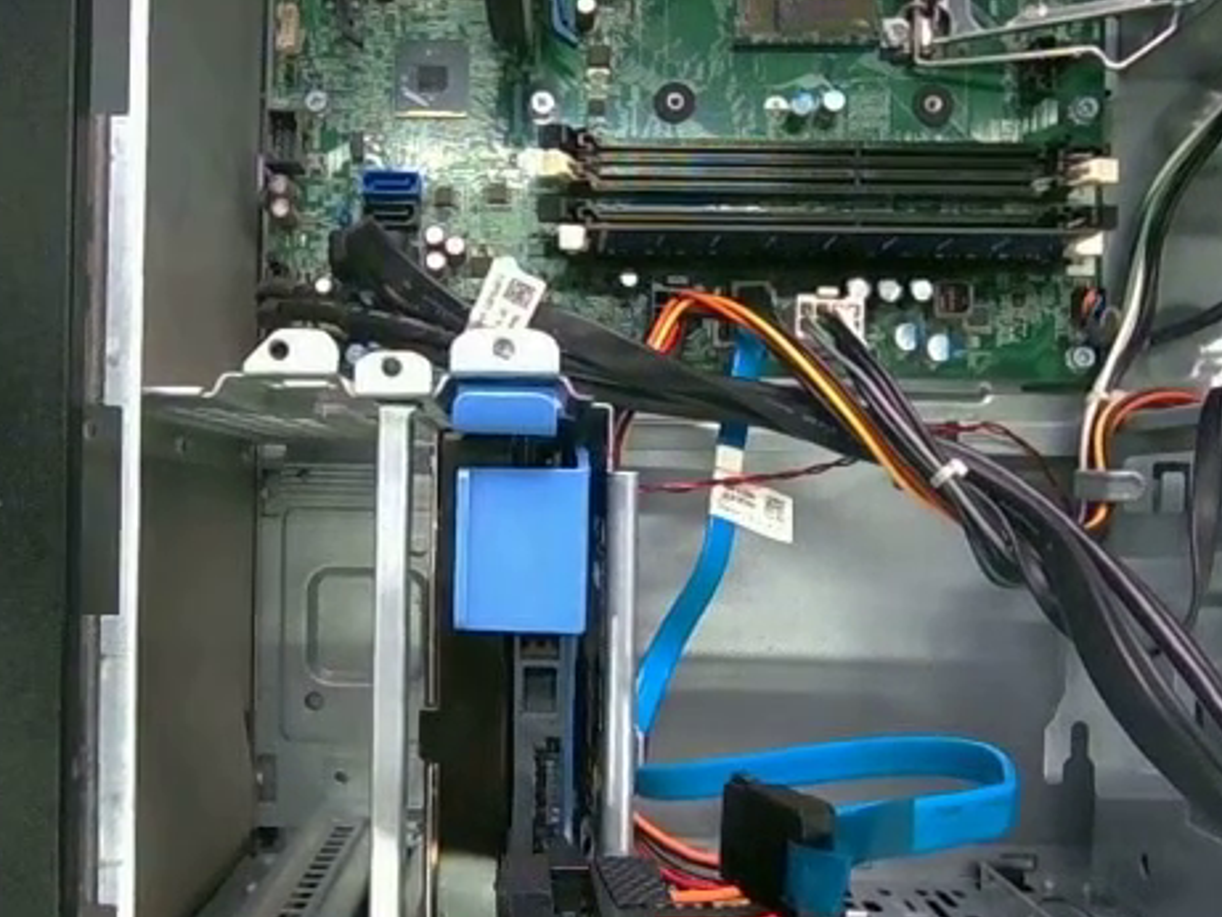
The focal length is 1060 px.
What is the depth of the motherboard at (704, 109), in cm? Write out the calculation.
Actual span ≈ 24.6 cm
Edges: (270, 98), (1107, 121)
Apparent span = √((1107 − 270)² + (121 − 98)²) = 837 px
Distance from the camera = focal length × actual span ÷ apparent span = 1060 × 24.6 ÷ 837 = 31.2 cm
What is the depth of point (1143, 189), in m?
0.31
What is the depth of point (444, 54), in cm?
31.1
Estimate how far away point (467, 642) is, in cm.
17.3
